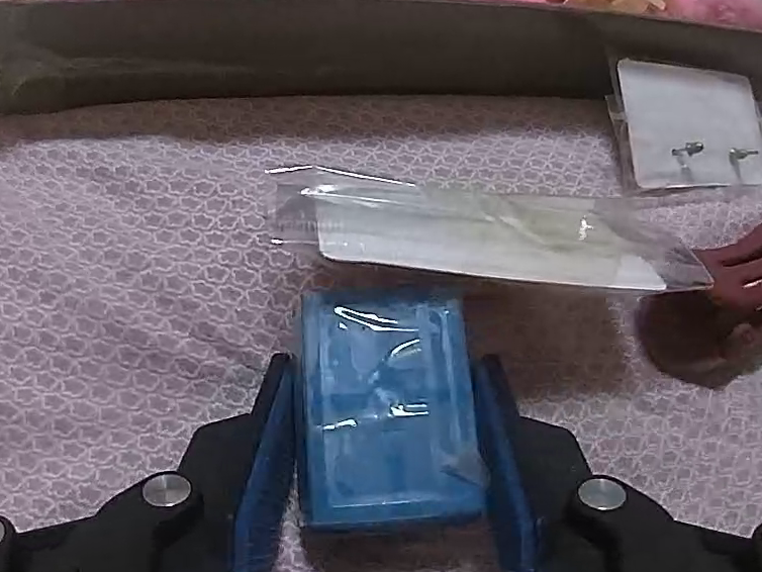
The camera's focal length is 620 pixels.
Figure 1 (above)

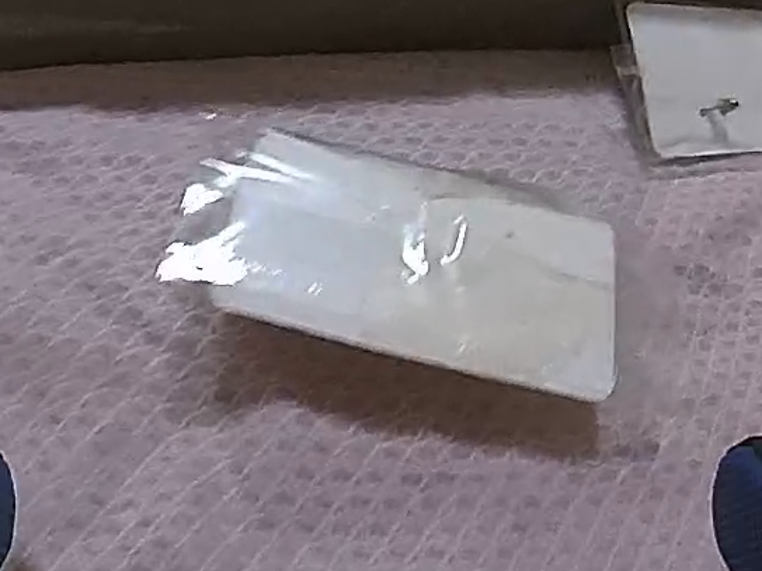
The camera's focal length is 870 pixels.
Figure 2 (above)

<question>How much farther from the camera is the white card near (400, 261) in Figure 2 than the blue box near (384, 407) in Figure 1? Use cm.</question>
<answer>4.8</answer>
